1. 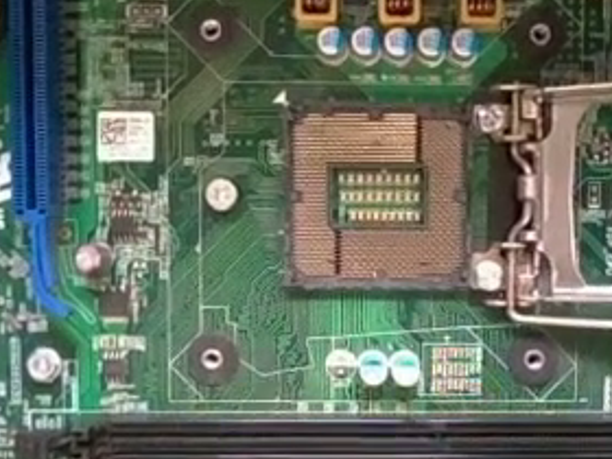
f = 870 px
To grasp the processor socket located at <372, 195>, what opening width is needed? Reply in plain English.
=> The width across the processor socket located at <372, 195> works out to 3.9 cm.
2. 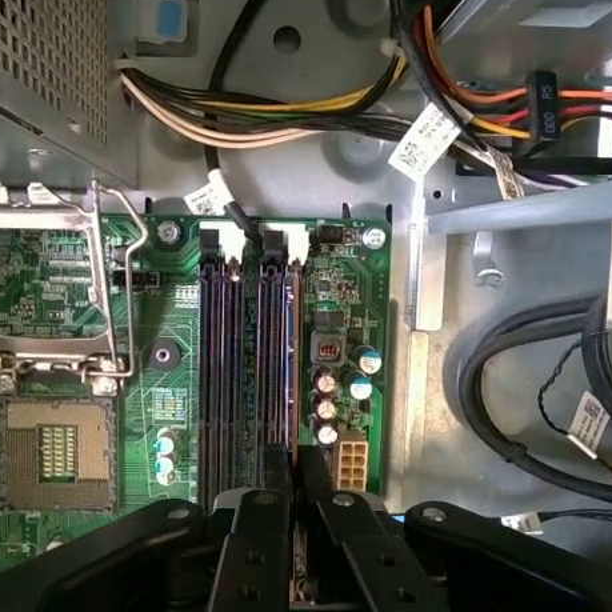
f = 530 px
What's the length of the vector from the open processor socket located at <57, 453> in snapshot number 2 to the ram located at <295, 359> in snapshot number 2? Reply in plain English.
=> The actual distance between the open processor socket located at <57, 453> in snapshot number 2 and the ram located at <295, 359> in snapshot number 2 is close to 9.3 cm.
